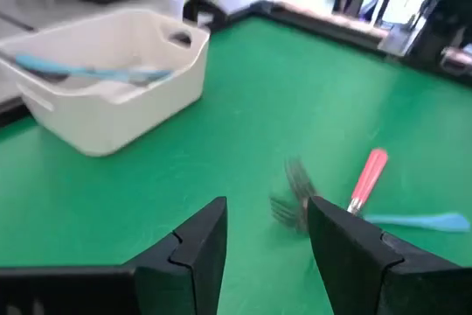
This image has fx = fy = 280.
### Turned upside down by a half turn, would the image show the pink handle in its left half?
yes

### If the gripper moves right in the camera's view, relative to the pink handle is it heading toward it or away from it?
toward it

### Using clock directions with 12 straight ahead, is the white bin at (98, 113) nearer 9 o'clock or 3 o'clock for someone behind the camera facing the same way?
9 o'clock

